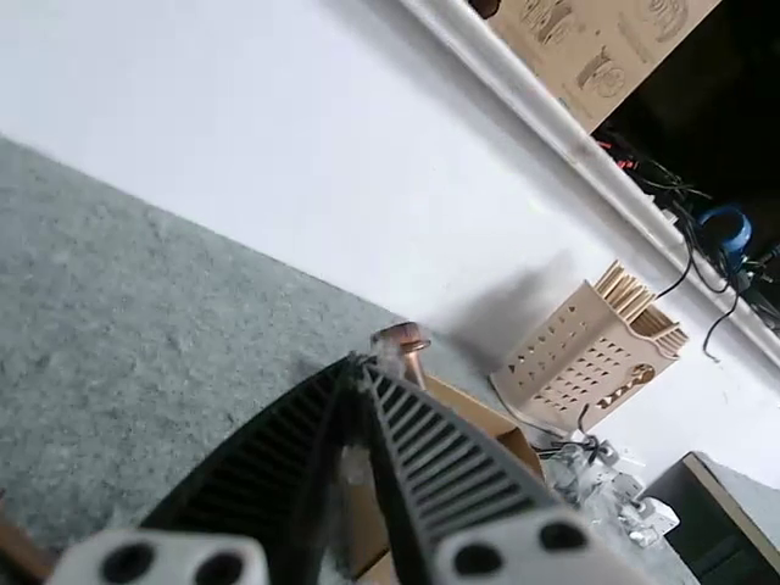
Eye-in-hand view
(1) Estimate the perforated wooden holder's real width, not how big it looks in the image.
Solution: Approximately 0.158 m
